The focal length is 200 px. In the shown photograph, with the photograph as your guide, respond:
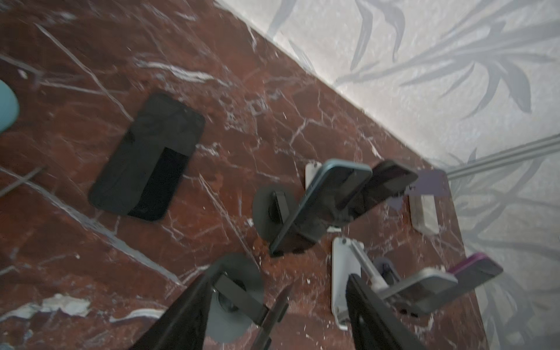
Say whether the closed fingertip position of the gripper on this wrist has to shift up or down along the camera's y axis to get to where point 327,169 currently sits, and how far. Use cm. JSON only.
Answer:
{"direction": "up", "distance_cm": 5.5}

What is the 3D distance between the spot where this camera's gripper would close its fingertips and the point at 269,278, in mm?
188

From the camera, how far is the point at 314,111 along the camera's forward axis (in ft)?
1.402

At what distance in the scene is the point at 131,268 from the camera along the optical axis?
194 mm

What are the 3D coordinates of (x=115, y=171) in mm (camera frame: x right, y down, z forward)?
(-171, -2, 206)

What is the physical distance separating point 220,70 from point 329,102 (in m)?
0.259

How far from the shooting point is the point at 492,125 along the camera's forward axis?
22.53 inches

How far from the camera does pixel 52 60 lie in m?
0.212

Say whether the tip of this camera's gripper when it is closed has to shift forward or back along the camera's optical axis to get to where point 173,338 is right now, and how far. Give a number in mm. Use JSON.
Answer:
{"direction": "back", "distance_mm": 31}

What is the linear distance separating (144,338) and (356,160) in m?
0.460

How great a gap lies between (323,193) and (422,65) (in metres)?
0.468

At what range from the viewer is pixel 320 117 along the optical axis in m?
0.434

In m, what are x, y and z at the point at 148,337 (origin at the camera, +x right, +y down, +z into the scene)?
(-0.040, 0.047, 0.060)

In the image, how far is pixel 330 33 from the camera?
0.432 metres

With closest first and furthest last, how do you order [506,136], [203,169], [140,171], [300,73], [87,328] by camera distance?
1. [87,328]
2. [140,171]
3. [203,169]
4. [300,73]
5. [506,136]

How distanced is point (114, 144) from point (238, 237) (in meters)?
0.175

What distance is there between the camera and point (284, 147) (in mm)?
351

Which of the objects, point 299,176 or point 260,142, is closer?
point 260,142

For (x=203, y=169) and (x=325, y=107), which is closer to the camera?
(x=203, y=169)

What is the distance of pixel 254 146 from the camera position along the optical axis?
316 mm

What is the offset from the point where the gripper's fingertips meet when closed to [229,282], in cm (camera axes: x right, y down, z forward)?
(-5.4, 6.1, 12.0)

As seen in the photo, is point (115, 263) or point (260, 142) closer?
point (115, 263)

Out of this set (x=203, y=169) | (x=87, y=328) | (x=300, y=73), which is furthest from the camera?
(x=300, y=73)

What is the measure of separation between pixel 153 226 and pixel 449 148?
870mm

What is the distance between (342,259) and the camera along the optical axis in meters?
0.331

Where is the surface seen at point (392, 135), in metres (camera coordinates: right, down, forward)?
(0.344, -0.109, 0.592)

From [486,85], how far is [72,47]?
31.19 inches
